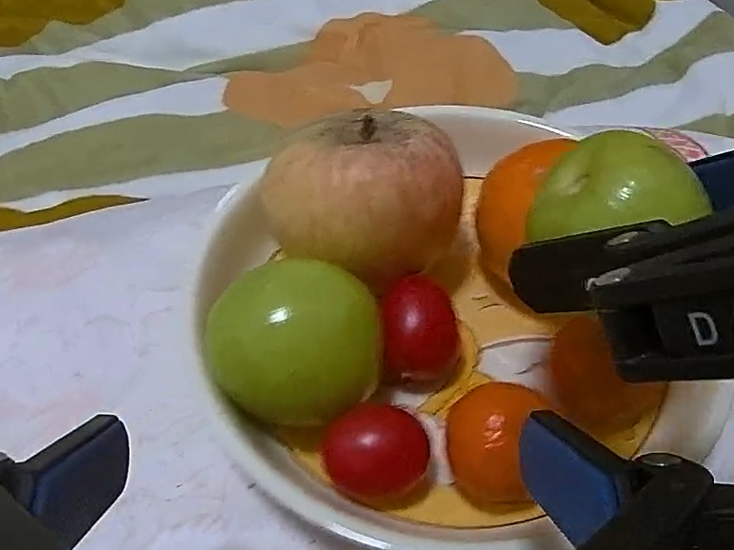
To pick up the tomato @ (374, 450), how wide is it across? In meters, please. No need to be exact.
0.03 meters.

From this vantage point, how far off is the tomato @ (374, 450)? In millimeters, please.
204 millimeters.

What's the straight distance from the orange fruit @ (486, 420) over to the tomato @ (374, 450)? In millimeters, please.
34 millimeters.

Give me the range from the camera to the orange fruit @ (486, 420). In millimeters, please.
203 millimeters.

